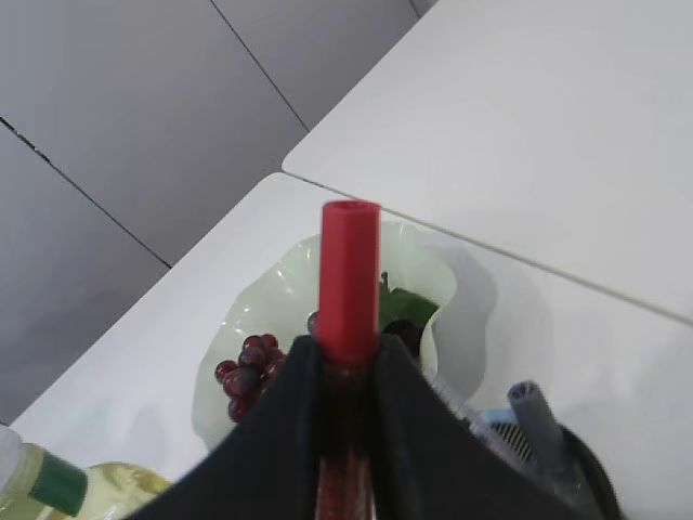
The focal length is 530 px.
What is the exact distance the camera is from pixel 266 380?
358 mm

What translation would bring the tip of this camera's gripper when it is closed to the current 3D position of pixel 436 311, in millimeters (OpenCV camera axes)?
(62, 24, 244)

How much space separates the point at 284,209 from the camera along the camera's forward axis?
2.215ft

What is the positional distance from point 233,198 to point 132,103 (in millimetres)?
267

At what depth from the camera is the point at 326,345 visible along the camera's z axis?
0.106m

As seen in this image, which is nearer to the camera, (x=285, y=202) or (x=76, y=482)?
(x=76, y=482)

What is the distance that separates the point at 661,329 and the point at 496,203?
181mm

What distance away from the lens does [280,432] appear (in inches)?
3.11

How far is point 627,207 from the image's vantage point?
1.266 feet

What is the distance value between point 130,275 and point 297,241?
55.8cm

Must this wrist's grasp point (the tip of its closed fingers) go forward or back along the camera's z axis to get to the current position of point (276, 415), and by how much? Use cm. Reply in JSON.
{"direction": "back", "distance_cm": 3.7}

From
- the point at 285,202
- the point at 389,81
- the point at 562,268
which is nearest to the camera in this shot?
the point at 562,268

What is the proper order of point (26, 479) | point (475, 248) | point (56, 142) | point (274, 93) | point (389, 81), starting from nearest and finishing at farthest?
point (26, 479), point (475, 248), point (389, 81), point (56, 142), point (274, 93)

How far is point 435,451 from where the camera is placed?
0.243 feet

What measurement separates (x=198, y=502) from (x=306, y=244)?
1.382 ft

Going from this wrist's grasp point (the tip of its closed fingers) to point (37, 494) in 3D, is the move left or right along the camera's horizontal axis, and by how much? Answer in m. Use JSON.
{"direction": "left", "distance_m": 0.140}

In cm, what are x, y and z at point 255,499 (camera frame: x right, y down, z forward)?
(-1.1, 3.0, 6.2)

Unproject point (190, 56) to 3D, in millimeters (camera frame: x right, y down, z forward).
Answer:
(-292, -337, 983)

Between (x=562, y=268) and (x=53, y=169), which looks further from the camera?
(x=53, y=169)

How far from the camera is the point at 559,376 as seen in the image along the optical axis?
0.329 m

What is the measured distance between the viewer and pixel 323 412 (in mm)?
104

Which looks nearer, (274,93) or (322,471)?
(322,471)

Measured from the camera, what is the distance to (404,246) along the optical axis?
41.8 centimetres

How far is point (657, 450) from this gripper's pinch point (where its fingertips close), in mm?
235

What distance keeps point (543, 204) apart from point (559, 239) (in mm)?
44

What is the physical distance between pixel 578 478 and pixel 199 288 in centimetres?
53.7

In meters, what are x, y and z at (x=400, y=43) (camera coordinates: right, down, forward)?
(0.080, -0.306, 0.832)
